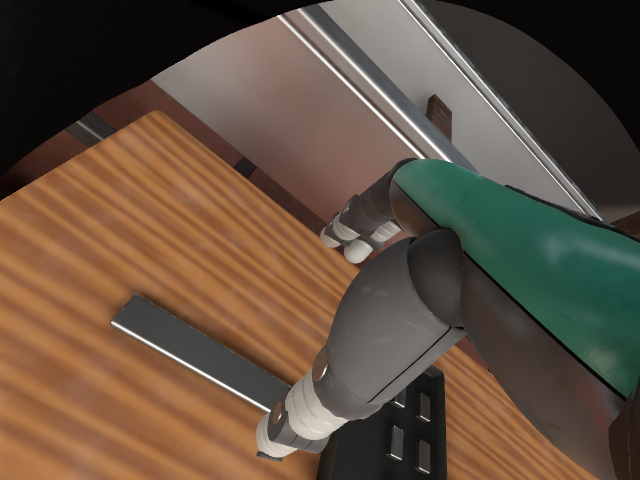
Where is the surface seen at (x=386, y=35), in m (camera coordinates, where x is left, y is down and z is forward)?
(-0.273, -0.840, 1.316)

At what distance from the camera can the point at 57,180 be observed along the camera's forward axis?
0.31 metres

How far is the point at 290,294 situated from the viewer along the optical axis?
41.7cm

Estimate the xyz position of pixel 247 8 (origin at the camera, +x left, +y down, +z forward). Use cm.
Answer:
(0.4, -1.2, 1.6)

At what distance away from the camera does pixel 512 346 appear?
7.0cm

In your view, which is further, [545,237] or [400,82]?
[400,82]

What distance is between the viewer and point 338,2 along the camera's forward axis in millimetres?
1288

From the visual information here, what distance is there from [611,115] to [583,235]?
15.420 ft

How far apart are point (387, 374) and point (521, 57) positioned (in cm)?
425.8

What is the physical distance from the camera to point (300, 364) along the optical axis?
379mm

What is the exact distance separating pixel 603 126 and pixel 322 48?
14.288 ft

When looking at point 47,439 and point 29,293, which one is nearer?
point 47,439

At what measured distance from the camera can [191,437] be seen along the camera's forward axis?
283mm

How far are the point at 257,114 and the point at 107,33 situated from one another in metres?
0.73

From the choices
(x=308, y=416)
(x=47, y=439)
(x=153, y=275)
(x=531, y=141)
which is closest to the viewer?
(x=308, y=416)

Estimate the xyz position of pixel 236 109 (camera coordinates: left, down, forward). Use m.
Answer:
(0.181, -0.283, 0.694)

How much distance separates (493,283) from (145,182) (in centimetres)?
38.6

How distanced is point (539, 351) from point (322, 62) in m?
0.62

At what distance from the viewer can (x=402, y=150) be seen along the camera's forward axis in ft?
2.12

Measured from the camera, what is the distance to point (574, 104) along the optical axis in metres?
3.44

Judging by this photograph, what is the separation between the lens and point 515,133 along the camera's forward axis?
1.42 meters

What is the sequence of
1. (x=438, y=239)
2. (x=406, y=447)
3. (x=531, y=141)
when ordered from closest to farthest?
1. (x=438, y=239)
2. (x=406, y=447)
3. (x=531, y=141)

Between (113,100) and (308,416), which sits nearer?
(308,416)
